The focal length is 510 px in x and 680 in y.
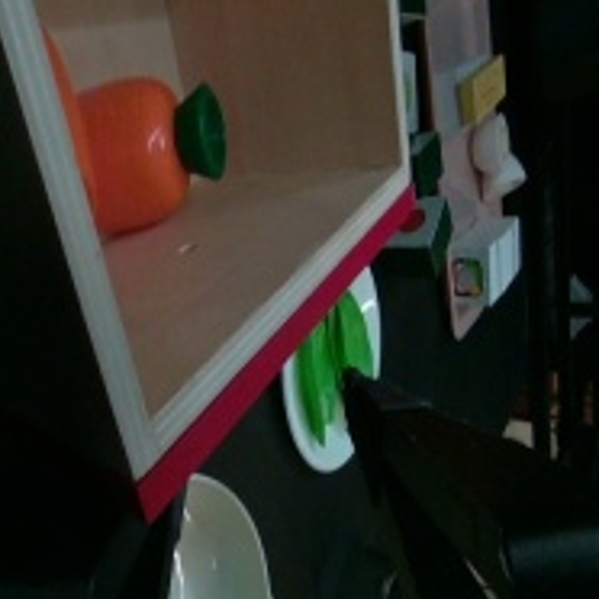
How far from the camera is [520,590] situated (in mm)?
72

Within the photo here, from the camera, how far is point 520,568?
72mm

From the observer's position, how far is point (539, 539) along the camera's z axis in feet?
0.243

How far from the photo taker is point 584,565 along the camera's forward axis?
7.4 cm

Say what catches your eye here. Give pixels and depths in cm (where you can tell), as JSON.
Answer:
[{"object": "white plate", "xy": [223, 590], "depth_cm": 19.7}, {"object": "wooden box", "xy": [236, 75]}, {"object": "orange toy carrot", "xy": [136, 152]}]

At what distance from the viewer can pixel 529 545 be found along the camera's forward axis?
73 mm
